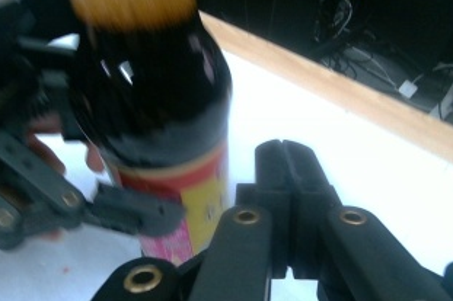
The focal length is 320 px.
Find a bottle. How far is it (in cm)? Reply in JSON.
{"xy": [152, 101], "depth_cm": 11.0}
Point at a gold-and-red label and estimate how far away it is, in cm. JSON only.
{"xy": [191, 183], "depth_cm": 13.8}
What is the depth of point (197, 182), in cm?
13.9
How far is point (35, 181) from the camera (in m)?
0.120
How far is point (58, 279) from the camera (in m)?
0.226
